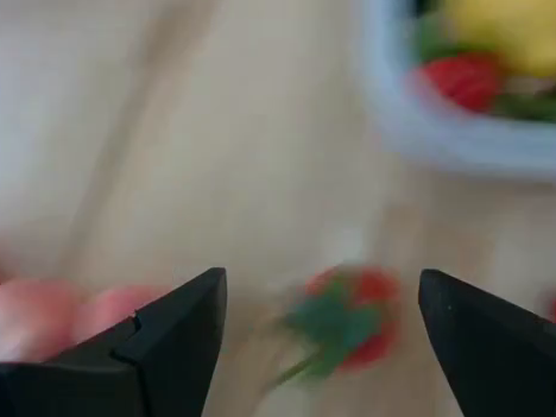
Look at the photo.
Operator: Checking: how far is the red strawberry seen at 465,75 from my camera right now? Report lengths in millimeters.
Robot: Depth: 132 mm.
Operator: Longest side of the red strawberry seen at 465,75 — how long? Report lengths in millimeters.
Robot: Approximately 24 mm.
